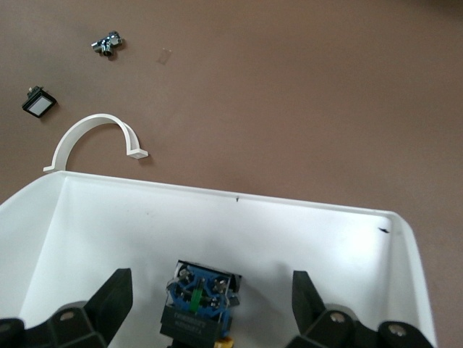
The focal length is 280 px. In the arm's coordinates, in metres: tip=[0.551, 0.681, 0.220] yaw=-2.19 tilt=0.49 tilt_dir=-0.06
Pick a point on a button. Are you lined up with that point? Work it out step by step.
Button: at (199, 299)
Going straight down, the gripper lands at: (214, 277)
Offset right in the picture ≈ -0.006 m
Offset up in the picture ≈ -0.010 m
Picture right, in the arm's axes = (cos(yaw), sin(yaw)) = (cos(-2.19), sin(-2.19)) = (-0.580, -0.814)
Picture up, in the arm's axes = (-sin(yaw), cos(yaw)) = (0.814, -0.580)
Move = offset right * picture right + offset up * picture up = -0.006 * (-0.580, -0.814) + (-0.010) * (0.814, -0.580) = (-0.005, 0.011) m
Target = tip + move = (0.551, 0.681) + (-0.005, 0.011) = (0.546, 0.692) m
Distance to move = sqrt((-0.005)^2 + 0.011^2) = 0.012 m
Lined up (within 0.02 m)? 0.012 < 0.02, so yes
